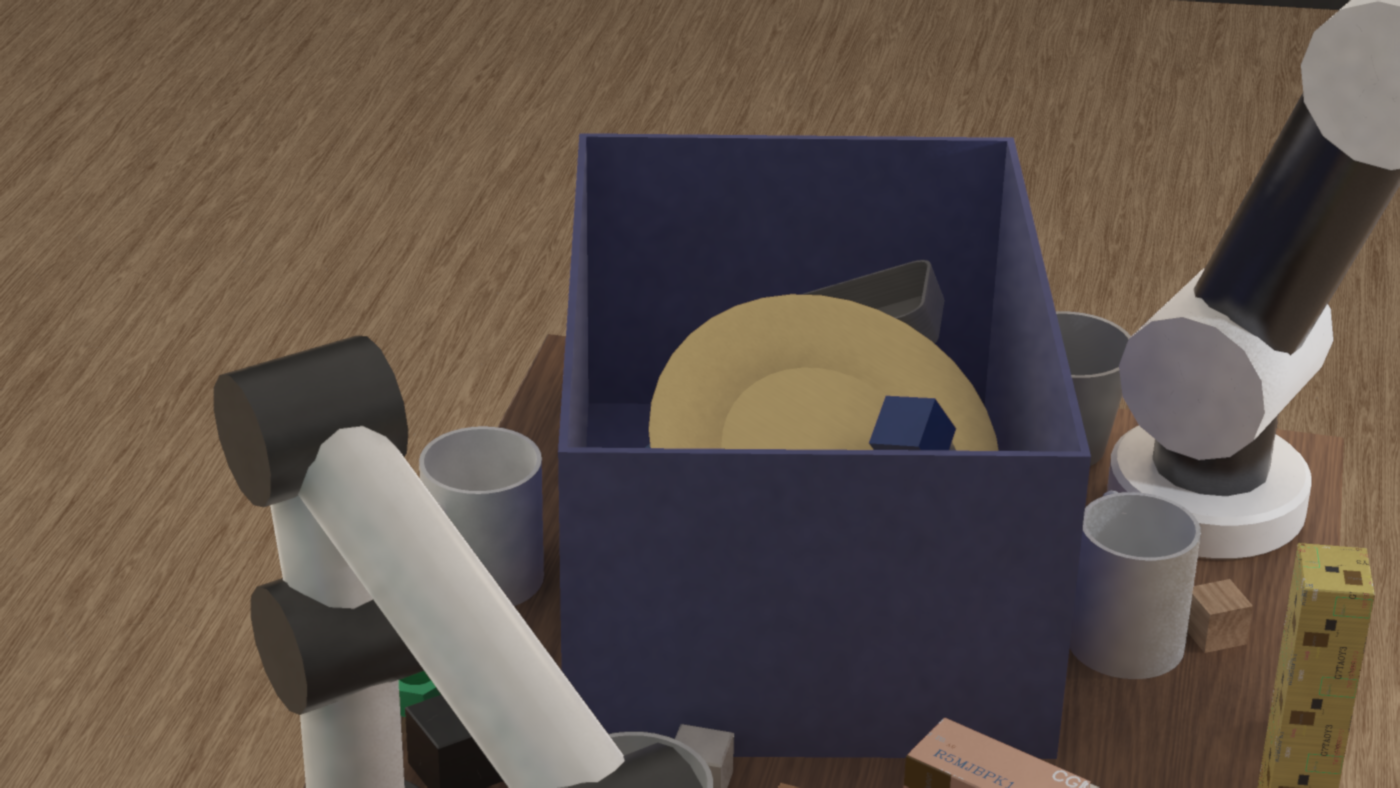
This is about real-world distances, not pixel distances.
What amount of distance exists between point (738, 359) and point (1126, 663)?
12.28 inches

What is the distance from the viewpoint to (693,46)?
12.846 feet

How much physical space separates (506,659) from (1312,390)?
1.989 meters

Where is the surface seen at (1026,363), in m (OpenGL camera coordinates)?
(0.212, 0.020, -1.725)

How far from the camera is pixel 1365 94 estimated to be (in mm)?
1558

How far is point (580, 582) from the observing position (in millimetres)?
1538

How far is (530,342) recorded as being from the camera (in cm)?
319.0

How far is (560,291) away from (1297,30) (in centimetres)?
135.0

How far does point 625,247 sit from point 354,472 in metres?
0.558

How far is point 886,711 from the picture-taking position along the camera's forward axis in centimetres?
159.1

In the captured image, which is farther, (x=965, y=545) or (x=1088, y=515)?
(x=1088, y=515)

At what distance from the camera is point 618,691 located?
1.581 m

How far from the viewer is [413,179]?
3543mm

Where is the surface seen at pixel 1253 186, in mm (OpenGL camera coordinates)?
(354, 133, -1695)

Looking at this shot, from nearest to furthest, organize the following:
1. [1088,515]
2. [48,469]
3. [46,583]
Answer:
[1088,515], [46,583], [48,469]

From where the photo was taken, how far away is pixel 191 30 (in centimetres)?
393.6

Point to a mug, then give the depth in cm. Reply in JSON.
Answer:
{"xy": [492, 514], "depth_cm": 168.9}

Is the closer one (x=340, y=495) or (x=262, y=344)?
(x=340, y=495)
